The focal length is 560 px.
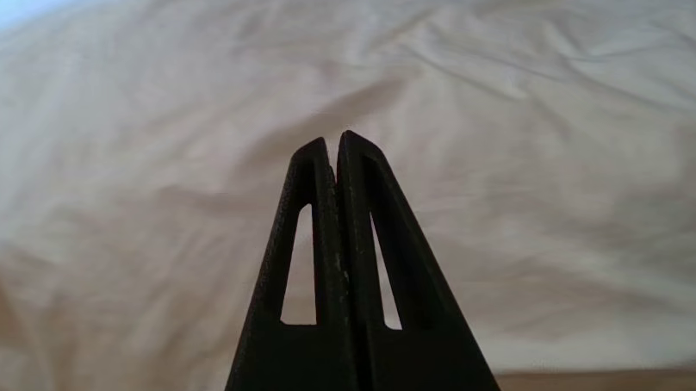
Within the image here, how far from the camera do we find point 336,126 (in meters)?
0.36

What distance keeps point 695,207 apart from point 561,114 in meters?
0.09

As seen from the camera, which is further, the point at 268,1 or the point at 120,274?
the point at 268,1

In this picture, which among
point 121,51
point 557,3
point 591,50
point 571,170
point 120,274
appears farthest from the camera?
point 557,3

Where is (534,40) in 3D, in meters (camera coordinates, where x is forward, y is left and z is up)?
(0.428, -0.136, 0.115)

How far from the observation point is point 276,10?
1.417 ft

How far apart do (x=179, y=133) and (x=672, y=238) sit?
0.982ft

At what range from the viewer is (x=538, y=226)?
1.116 ft

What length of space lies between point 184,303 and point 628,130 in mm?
288

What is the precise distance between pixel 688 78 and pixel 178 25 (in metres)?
0.35

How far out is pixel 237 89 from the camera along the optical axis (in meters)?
0.36

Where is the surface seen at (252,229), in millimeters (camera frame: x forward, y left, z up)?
(333, 58, -20)

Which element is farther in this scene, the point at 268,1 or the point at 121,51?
the point at 268,1

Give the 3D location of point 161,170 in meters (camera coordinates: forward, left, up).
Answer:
(0.335, 0.116, 0.016)

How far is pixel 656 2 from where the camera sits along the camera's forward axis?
1.563 feet

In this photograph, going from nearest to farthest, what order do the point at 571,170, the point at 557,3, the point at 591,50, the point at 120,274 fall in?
the point at 120,274
the point at 571,170
the point at 591,50
the point at 557,3

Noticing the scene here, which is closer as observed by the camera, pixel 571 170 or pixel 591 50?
pixel 571 170

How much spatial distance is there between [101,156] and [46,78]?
9.1cm

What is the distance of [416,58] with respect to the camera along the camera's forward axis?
0.39 metres

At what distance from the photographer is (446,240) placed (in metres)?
0.34

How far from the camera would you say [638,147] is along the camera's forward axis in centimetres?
35.6

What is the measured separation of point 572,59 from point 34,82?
1.254ft

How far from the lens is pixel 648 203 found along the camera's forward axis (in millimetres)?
346
